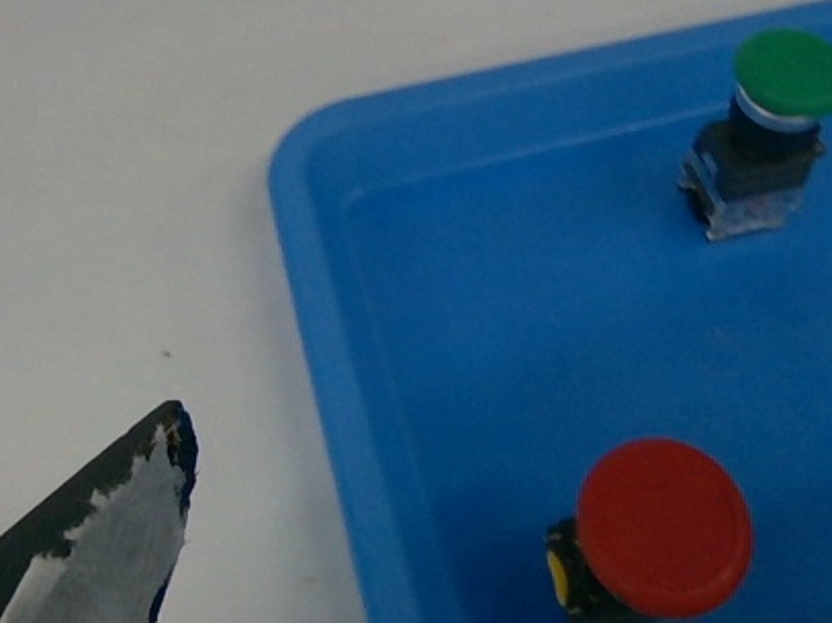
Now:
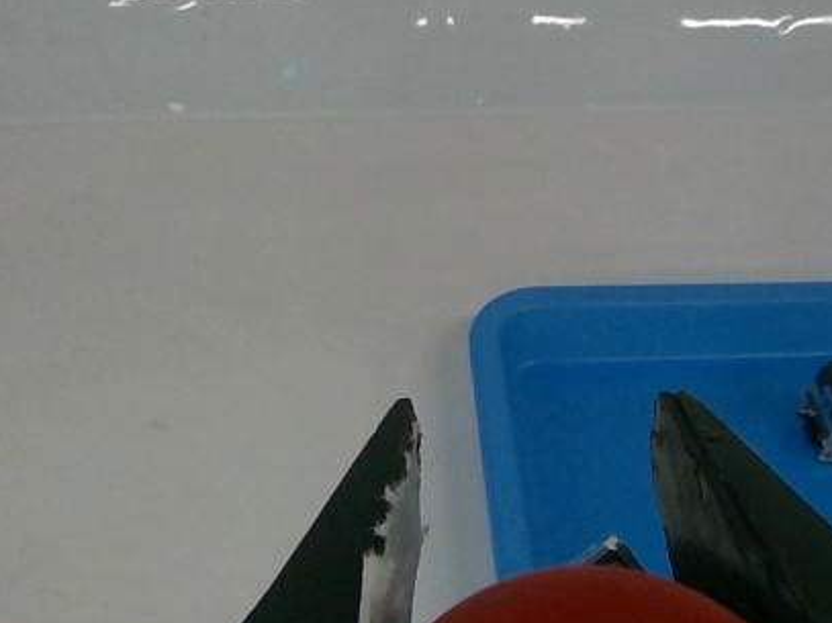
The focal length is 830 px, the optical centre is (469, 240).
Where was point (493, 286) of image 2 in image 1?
[302, 106]
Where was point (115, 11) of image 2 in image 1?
out of view
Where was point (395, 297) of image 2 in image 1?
[180, 144]
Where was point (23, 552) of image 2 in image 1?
out of view
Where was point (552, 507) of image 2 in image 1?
[405, 365]
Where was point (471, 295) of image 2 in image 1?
[275, 122]
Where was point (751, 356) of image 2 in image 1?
[618, 131]
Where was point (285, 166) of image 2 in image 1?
[16, 1]
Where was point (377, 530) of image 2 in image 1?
on the gripper
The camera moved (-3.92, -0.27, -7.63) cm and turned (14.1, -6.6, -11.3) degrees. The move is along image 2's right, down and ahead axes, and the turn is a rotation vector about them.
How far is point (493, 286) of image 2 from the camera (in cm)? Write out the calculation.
Match in image 1: (302, 106)
Lens distortion: small
Without the rotation = (302, 106) rotated by (-14.1, 6.6, 11.3) degrees = (410, 291)
Parallax in x = 410 - 493 = -83 px
Pixels from centre = 410 - 469 = -59 px
Depth = (focal length * move right - pixels from centre * move ahead) / parallax = (830 * (-3.92) - (-59) * (-7.63)) / (-83) = (-3253.6 - 450.17) / (-83) = -3703.77 / (-83) = 44.6 cm
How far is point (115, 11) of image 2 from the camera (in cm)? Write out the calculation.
Match in image 1: out of view, so can't triangulate
Depth by eye ≈ 53.3 cm
